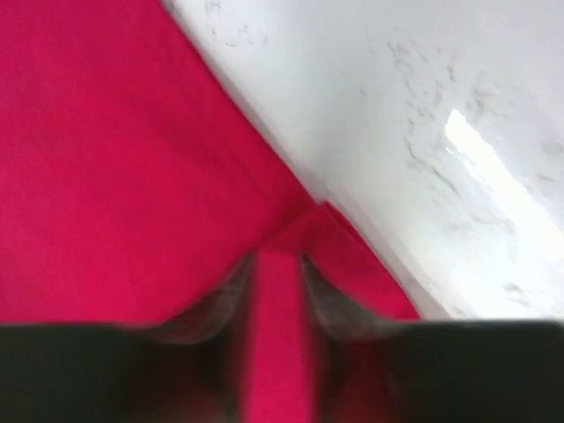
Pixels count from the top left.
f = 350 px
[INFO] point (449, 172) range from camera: 0.132 meters
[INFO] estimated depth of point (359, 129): 0.137 meters
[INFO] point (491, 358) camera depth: 0.031 meters
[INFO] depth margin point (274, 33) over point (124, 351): 0.095 meters
